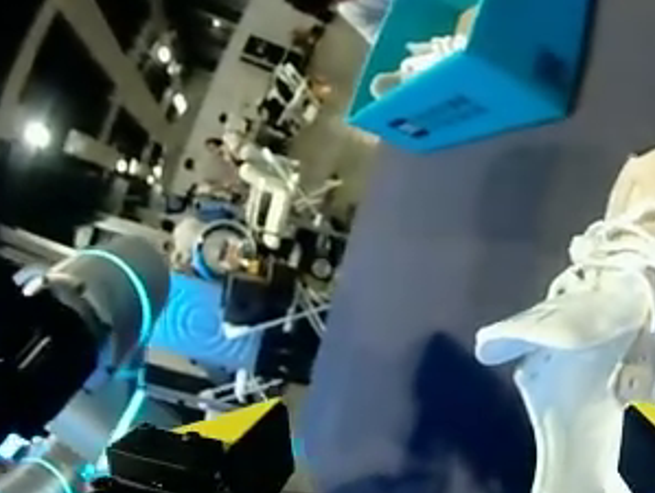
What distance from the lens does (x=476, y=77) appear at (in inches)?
16.70

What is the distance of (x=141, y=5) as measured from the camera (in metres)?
6.69

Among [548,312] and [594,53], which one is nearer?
[548,312]

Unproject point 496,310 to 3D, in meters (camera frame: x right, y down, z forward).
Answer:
(0.175, 0.068, 0.458)

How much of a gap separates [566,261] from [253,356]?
3196 millimetres

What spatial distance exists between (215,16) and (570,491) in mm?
8213

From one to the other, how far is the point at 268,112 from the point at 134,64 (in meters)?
2.57

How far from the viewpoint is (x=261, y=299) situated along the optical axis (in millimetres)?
2806

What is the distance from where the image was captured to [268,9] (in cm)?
669.4

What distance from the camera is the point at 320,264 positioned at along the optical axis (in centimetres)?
370.0

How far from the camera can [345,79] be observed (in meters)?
5.55

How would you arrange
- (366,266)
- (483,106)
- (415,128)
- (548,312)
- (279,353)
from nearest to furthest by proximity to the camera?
(548,312)
(483,106)
(415,128)
(366,266)
(279,353)

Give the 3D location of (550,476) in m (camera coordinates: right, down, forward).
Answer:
(0.127, 0.143, 0.231)

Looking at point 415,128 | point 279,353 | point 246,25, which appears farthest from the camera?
point 246,25

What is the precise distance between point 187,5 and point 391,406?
8013 millimetres

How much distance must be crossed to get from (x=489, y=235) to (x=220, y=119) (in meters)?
7.04

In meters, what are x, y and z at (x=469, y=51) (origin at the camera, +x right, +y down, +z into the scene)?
(0.124, -0.183, 0.387)

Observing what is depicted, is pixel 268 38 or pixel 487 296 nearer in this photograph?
pixel 487 296

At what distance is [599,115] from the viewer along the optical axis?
378mm

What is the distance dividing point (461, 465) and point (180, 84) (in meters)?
7.92

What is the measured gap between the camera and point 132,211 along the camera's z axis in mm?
6907

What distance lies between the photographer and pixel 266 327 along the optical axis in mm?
2907

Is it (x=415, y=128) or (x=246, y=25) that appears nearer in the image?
(x=415, y=128)
